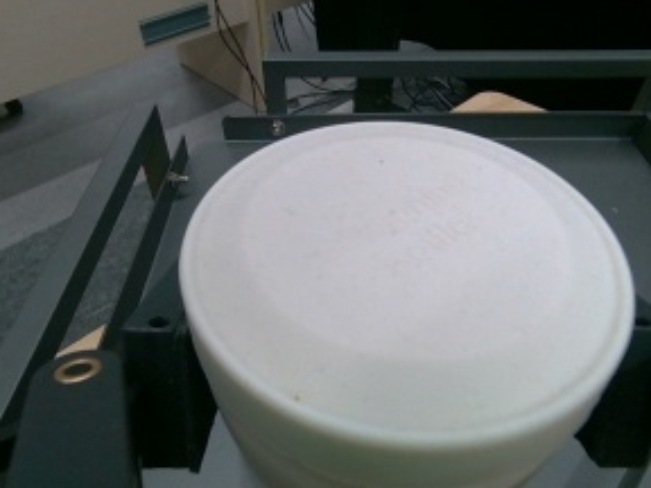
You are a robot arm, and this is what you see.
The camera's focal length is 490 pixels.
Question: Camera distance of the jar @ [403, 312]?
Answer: 2.3 in, roughly.

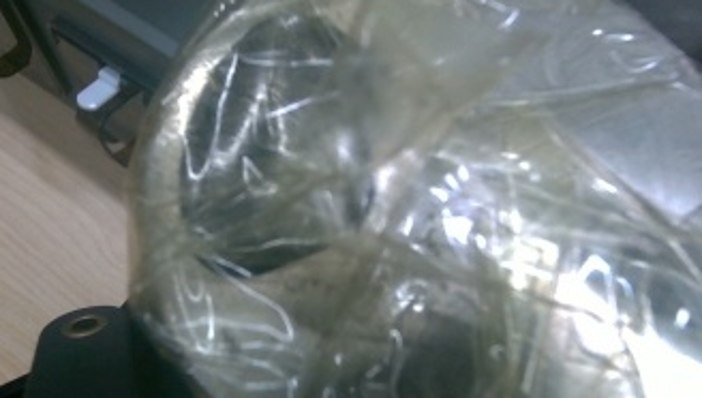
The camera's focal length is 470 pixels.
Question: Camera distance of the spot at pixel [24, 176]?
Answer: 11.2 in, roughly.

